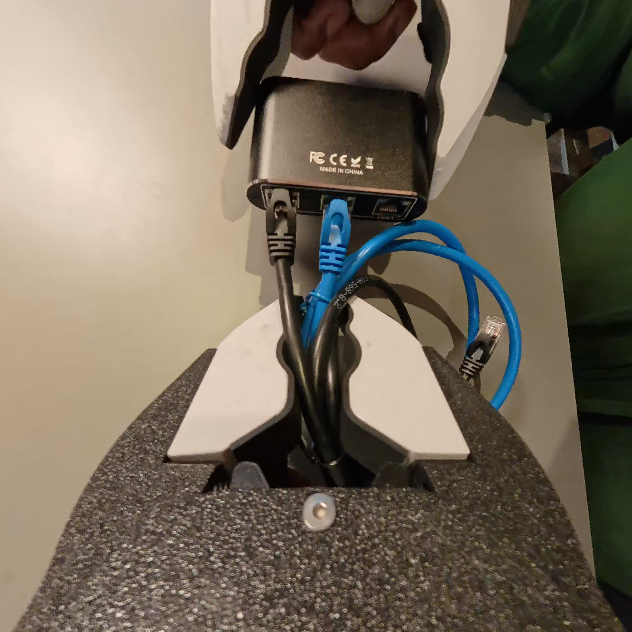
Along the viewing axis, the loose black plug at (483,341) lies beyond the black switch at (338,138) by 2 in.
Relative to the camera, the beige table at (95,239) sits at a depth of 6 in.
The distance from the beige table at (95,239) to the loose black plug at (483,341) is 9 in.
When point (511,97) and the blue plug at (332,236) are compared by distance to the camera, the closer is the blue plug at (332,236).
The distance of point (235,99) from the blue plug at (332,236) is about 3 in.
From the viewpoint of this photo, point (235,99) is 5 in away.
